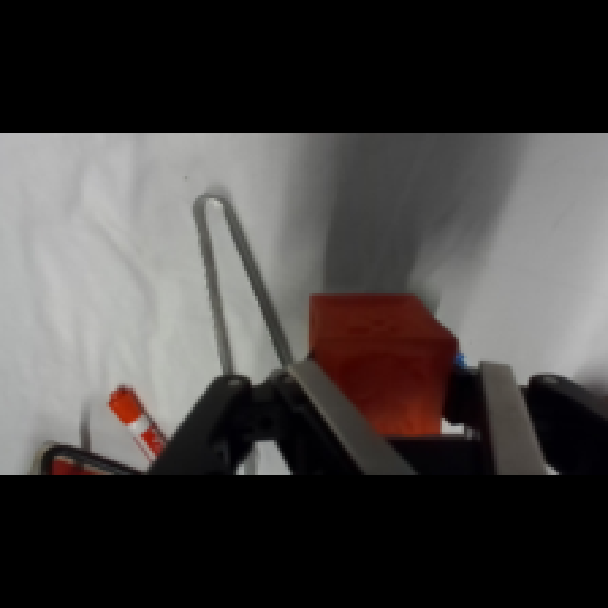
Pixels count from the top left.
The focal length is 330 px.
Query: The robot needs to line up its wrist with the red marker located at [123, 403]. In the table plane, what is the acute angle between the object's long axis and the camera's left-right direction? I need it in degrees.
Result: 63°
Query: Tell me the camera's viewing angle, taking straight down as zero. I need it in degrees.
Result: 17°
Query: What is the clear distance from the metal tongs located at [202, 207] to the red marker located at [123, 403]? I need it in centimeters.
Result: 8.0 centimeters
